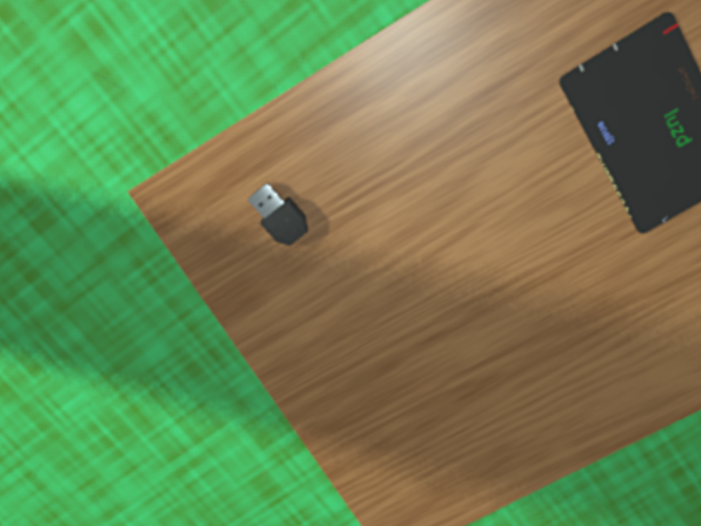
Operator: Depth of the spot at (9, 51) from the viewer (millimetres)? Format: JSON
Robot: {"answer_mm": 344}
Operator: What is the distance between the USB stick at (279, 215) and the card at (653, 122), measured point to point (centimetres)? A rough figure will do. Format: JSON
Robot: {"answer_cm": 17}
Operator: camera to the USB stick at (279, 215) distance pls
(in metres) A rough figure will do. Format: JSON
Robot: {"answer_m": 0.37}
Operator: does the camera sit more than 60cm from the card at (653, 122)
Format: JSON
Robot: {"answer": false}
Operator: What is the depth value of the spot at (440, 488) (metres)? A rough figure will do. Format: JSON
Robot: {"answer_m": 0.43}
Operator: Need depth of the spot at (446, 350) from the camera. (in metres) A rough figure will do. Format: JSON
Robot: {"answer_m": 0.40}
